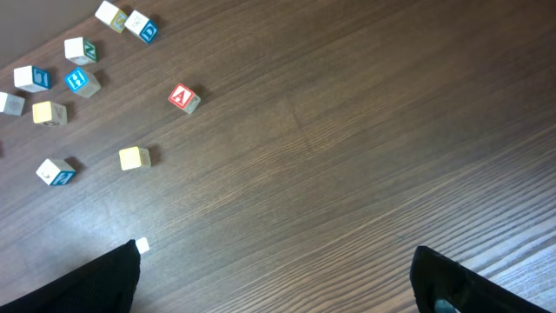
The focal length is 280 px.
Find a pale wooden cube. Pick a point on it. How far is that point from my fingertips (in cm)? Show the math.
Where the fingertips would meet: pixel (274, 259), depth ≈ 9.5 cm
Pale wooden cube: pixel (49, 111), depth ≈ 42.9 cm
Forward = object depth - fingertip depth = 42.9 - 9.5 = 33.4 cm
Right of the fingertips ≈ -34.8 cm
Down from the fingertips ≈ -10.3 cm
Total distance = sqrt(forward^2 + right^2 + down^2) = sqrt(33.4^2 + (-34.8)^2 + (-10.3)^2) = 49.3 cm
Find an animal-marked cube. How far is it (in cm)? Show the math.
Position in the image: (140, 25)
Edge pixels: (135, 35), (148, 18)
Size in the image = sqrt((148 - 135)^2 + (35 - 18)^2) = 21 px
Real size ≈ 3.2 cm
Depth = focal length * real size / size in the image = 280 * 3.2 / 21 = 42.7 cm
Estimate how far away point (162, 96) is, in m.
0.450
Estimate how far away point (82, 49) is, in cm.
43.9
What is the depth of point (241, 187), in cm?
42.4
